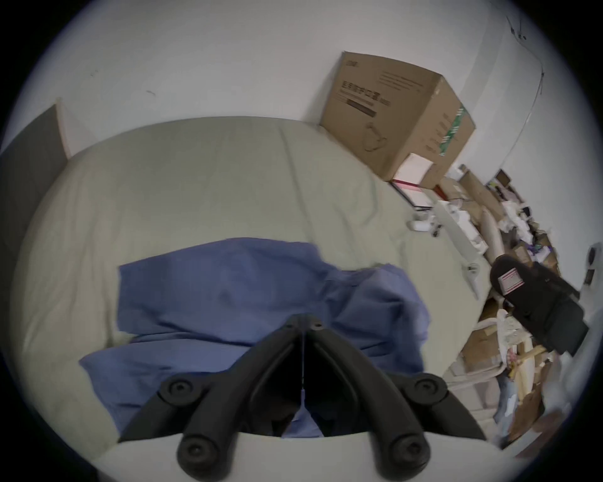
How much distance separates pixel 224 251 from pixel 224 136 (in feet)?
1.578

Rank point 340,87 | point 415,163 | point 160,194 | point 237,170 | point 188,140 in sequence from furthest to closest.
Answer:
point 340,87
point 415,163
point 188,140
point 237,170
point 160,194

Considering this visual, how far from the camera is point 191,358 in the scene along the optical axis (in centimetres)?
15.9

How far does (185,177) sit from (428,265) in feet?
2.131

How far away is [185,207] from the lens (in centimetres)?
29.8

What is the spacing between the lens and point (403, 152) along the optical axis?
21.34 inches

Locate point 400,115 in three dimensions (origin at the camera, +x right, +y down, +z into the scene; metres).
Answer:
(0.364, -0.467, 0.487)

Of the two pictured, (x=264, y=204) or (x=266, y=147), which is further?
(x=266, y=147)

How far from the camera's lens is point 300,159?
525 mm

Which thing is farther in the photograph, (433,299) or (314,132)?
(314,132)

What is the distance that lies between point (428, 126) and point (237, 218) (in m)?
0.712

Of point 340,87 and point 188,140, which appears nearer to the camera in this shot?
point 188,140

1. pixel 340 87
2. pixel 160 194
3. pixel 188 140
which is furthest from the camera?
pixel 340 87

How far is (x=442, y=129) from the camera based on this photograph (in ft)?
1.549

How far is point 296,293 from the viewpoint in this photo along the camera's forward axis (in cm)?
25.8

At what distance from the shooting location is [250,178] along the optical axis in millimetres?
401

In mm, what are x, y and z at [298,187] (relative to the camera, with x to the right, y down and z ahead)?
(-7, -135, 427)

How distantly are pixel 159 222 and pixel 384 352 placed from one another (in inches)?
17.37

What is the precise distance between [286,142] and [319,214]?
38.2 centimetres

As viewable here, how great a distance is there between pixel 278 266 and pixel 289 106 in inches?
36.59

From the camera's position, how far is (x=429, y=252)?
1.402 ft

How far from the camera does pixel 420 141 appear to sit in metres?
0.508

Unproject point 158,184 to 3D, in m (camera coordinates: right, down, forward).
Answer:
(-0.331, -0.132, 0.313)
